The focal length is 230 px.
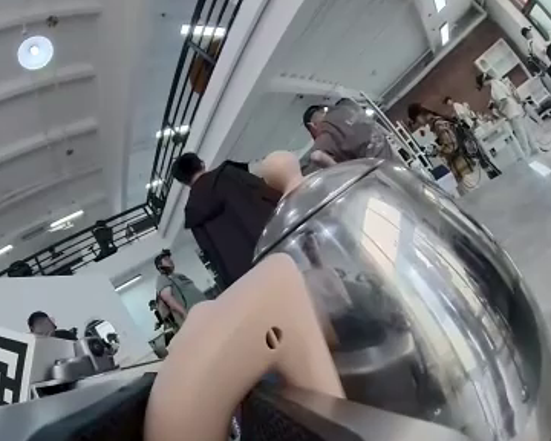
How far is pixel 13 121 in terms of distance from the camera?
271.1 centimetres

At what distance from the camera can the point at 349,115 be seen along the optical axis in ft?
4.753

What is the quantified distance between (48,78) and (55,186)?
3.107m

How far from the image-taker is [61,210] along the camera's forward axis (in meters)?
5.370

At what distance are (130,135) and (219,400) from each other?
591.3 cm

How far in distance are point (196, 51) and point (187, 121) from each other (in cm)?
130.9

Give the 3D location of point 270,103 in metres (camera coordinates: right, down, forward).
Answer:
(-0.007, -1.704, 3.367)

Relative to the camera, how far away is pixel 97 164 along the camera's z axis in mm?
5412

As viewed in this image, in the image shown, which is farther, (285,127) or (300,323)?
(285,127)

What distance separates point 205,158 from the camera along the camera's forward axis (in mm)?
3096

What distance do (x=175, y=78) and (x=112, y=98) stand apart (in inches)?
88.66

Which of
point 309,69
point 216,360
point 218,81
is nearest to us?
point 216,360

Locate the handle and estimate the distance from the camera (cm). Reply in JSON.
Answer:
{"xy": [210, 394], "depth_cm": 7.5}

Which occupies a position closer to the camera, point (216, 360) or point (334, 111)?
point (216, 360)

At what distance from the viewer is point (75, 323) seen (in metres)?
2.005

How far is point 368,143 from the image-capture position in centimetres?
141.1

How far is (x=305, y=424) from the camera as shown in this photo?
0.067 m

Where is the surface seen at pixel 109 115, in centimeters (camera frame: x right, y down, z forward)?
(-353.9, -260.7, 425.7)
